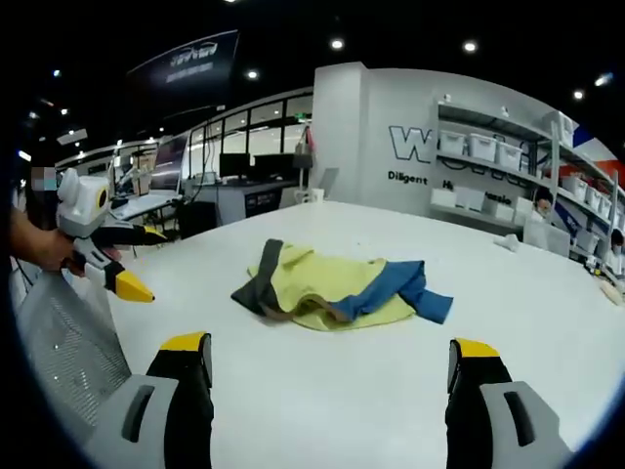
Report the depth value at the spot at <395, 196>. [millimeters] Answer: It's 2577 millimeters away.
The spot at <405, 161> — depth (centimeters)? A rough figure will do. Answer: That's 239 centimeters.
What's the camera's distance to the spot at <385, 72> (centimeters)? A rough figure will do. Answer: Close to 206 centimeters.
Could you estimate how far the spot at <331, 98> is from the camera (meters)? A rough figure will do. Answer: 2.32 meters, roughly.
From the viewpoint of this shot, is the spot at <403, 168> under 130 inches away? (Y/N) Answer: Y
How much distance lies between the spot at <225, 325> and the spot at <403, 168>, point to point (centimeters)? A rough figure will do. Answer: roughly 270 centimeters
